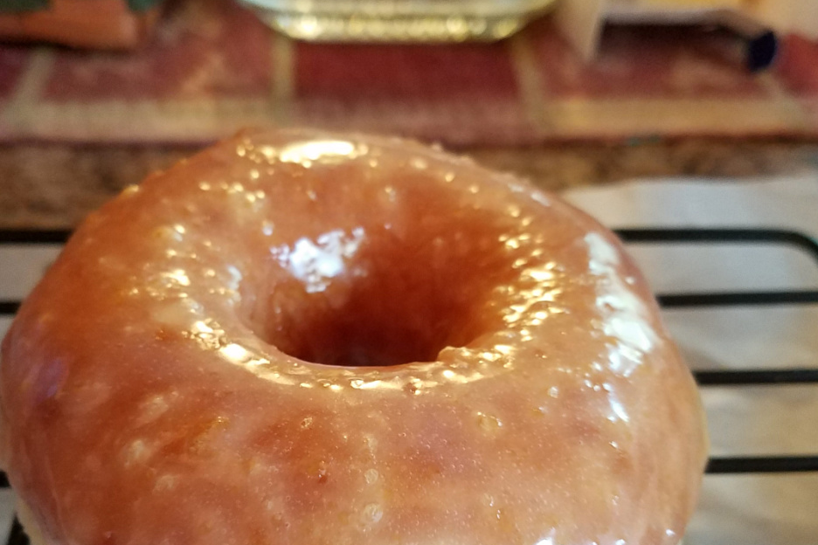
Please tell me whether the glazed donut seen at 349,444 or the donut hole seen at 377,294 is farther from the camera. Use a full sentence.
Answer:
Given the glazed donut seen at 349,444 and the donut hole seen at 377,294, the farther one from the lens is the donut hole.
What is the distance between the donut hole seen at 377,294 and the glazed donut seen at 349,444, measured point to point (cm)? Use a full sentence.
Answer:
The estimated distance from the glazed donut seen at 349,444 to the donut hole seen at 377,294 is 4.5 centimetres.
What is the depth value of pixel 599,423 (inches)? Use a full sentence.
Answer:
Pixel 599,423 is at a depth of 6.0 inches.
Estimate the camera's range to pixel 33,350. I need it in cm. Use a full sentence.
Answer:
Pixel 33,350 sits 15.9 centimetres from the camera.
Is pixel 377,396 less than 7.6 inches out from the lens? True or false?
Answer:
True.
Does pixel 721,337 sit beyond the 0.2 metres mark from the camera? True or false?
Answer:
True.
